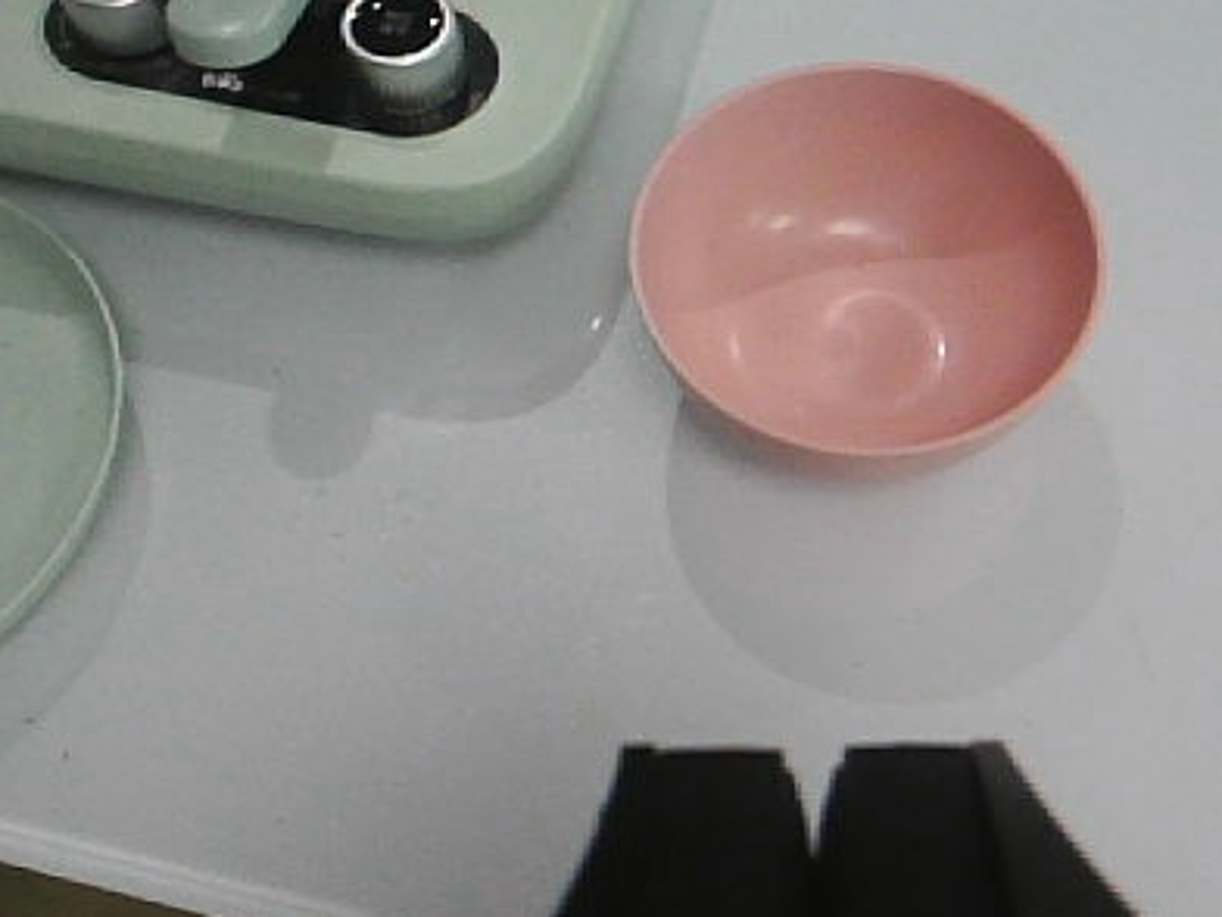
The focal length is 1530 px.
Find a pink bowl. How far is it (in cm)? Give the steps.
Location: (868, 257)
Opposite edges: (631, 262), (1101, 262)
Size in the image = 1101 - 631 = 470 px
Actual size ≈ 13.4 cm
Distance = focal length * actual size / size in the image = 1530 * 13.4 / 470 = 43.6 cm
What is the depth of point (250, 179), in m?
0.445
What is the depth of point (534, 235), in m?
0.501
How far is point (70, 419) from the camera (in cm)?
45.3
